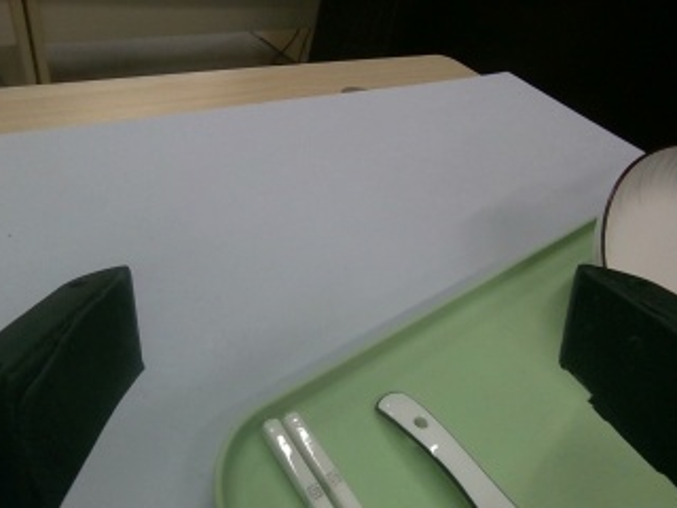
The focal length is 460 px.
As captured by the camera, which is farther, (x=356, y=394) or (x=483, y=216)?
(x=483, y=216)

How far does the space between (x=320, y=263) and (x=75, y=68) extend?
5.630ft

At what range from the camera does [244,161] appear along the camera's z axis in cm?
32.3

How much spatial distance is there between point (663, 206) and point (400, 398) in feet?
0.682

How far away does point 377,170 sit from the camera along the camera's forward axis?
36.3 centimetres

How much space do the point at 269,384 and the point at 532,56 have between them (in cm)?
114.2

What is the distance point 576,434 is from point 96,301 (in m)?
0.238

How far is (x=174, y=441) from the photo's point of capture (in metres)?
0.178

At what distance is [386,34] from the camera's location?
4.658ft

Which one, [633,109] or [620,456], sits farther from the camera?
[633,109]

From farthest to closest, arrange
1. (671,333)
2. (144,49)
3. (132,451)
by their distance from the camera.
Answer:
(144,49) > (132,451) > (671,333)

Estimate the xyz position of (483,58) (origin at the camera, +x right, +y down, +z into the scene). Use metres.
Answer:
(0.379, -0.515, 1.234)

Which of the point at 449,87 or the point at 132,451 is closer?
the point at 132,451

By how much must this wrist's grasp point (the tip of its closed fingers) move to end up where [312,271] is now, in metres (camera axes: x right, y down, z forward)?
(-0.017, 0.003, 0.153)

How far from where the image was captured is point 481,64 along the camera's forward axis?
1247 mm

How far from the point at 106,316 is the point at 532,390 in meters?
0.227

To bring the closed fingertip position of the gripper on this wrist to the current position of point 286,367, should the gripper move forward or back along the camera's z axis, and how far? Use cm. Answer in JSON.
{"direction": "forward", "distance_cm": 10.3}

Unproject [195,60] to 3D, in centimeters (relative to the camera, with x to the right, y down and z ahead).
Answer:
(-59.6, -80.6, 186.6)

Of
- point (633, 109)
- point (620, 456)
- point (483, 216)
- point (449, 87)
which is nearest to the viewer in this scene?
point (620, 456)

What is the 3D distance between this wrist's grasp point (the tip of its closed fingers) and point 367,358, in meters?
0.117

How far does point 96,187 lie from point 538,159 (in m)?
0.392

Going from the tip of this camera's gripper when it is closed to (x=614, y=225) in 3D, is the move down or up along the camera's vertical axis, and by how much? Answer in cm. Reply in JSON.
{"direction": "up", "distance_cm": 2.4}

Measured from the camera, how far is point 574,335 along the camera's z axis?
8.9 centimetres

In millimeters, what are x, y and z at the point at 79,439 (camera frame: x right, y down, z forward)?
(-40, 29, 68)

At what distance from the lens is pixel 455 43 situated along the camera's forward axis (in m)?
1.312

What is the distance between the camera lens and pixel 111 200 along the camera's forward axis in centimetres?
26.1

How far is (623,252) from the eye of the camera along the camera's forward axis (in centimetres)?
27.2
